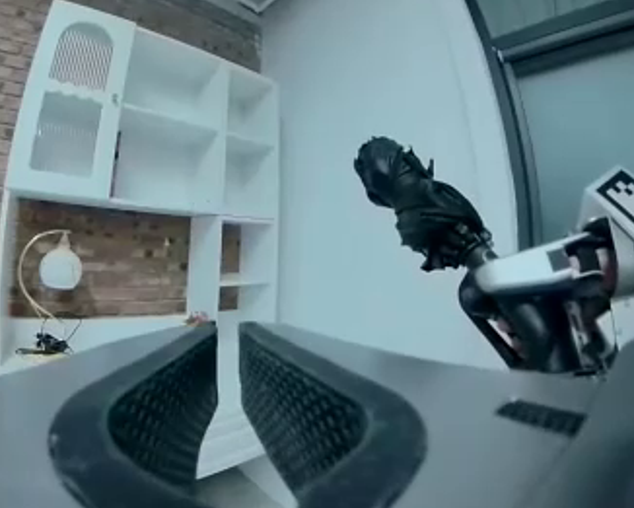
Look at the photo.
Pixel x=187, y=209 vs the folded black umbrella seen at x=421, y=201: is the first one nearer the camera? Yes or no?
no

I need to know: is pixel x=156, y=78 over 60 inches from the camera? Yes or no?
no

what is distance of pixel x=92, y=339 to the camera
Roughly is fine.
I'd estimate 86 centimeters.

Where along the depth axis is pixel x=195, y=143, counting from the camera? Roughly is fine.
Roughly 111 centimeters.

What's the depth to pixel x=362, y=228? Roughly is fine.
That's 124 centimeters.

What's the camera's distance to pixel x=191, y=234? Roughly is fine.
Roughly 119 centimeters from the viewpoint.

